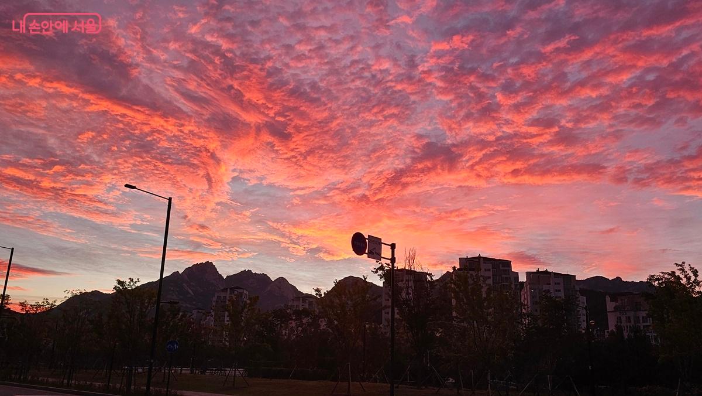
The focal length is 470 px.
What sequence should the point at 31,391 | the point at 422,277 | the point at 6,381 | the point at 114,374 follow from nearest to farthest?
the point at 31,391 < the point at 6,381 < the point at 422,277 < the point at 114,374

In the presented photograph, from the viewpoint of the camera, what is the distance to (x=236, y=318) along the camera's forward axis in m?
52.2

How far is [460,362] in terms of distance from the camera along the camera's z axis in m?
40.5

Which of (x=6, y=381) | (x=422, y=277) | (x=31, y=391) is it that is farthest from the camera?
(x=422, y=277)

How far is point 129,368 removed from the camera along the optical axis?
117 feet

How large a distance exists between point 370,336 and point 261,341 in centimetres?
1801

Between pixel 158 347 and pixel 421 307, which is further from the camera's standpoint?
pixel 421 307

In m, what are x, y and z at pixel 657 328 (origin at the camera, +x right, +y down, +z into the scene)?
(24.38, 10.41, 37.69)

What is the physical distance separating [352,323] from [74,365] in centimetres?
2792

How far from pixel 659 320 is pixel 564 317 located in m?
39.6

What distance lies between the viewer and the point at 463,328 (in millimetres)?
41375

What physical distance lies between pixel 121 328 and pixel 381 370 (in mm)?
32334

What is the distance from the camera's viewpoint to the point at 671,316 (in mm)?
36531

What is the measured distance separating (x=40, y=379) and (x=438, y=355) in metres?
43.2

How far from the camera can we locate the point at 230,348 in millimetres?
51031

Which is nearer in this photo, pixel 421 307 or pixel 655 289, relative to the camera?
pixel 655 289

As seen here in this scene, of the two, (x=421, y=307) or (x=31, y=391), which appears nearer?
(x=31, y=391)

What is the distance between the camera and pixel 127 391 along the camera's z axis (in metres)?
32.1

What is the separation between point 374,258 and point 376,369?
174 feet

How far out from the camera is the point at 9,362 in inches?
2891

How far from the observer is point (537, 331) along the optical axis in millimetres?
67000

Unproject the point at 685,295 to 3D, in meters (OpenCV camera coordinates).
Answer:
(25.38, 7.38, 35.88)

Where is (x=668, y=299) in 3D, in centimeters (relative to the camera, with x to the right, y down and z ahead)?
(2557, 812, 3806)
